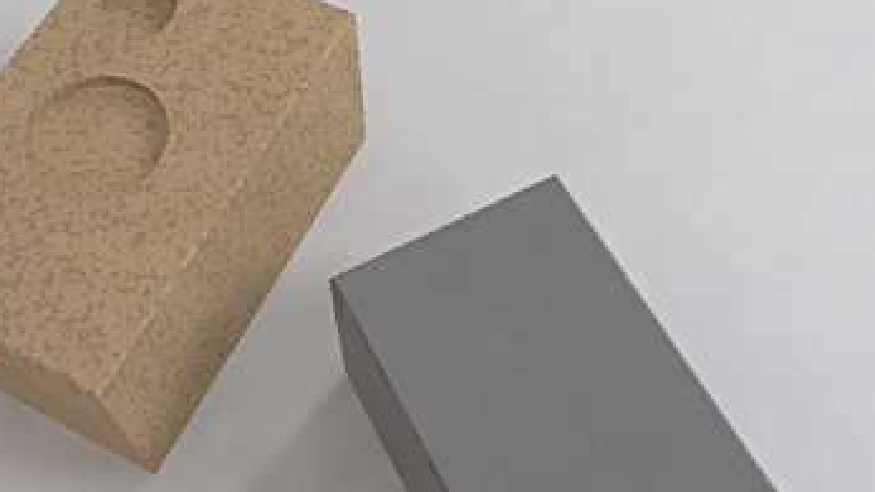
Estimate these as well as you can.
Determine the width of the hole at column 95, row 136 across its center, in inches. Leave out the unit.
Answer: 1.2
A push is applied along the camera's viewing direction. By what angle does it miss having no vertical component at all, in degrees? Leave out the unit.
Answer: 62
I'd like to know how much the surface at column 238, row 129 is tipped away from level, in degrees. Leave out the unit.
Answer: 0
